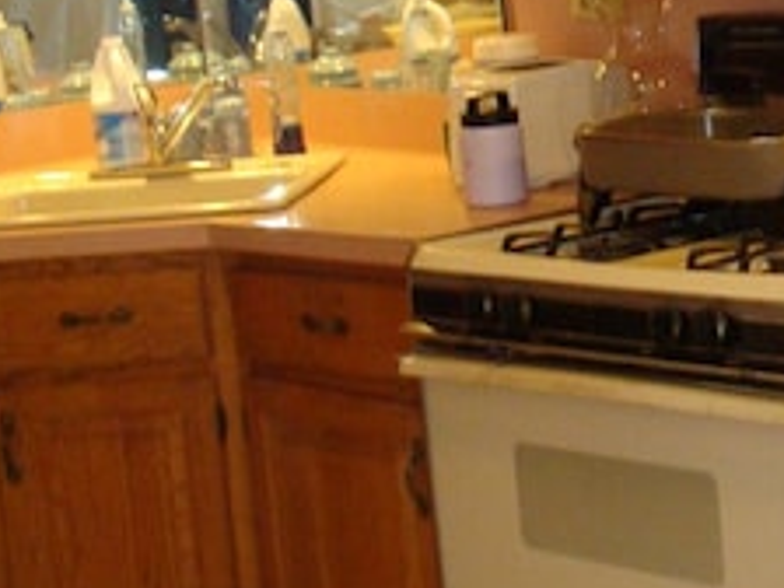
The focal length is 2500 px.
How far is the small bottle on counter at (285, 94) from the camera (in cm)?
456.2
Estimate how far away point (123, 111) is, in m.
4.492
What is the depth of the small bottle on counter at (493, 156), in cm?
383.5
